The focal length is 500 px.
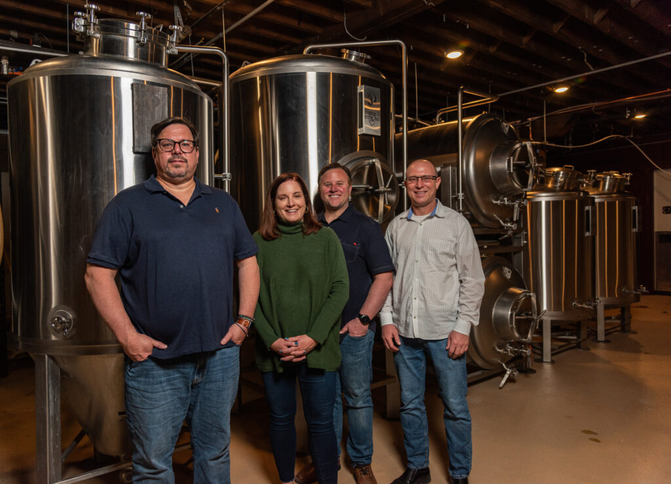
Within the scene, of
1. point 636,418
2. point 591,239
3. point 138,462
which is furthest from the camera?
point 591,239

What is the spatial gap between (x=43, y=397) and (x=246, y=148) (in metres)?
1.67

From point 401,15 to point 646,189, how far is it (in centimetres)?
795

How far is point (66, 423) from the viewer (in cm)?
367

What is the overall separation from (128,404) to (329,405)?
81 cm

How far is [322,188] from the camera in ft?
8.14

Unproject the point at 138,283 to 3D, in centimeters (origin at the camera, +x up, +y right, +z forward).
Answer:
(-15, -69, 174)

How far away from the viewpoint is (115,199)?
5.69 feet

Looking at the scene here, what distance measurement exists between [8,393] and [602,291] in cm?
638

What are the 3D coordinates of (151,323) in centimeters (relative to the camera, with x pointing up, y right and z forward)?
(-29, -64, 174)

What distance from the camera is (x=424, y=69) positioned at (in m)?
5.71

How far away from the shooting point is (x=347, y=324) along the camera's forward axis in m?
2.38

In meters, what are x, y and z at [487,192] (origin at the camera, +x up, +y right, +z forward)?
(0.40, 1.22, 3.99)

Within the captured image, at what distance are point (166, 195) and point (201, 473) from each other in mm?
1068

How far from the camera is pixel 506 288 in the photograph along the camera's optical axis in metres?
4.04

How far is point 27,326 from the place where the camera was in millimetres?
2223

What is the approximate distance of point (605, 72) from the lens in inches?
225

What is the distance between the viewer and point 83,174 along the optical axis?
2.15 meters

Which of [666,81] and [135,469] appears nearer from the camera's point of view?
[135,469]

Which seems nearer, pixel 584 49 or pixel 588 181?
pixel 584 49

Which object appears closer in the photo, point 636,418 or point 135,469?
point 135,469

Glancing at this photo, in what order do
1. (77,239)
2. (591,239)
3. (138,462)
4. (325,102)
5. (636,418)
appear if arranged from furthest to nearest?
(591,239) → (636,418) → (325,102) → (77,239) → (138,462)

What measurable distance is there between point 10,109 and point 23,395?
2.84 m
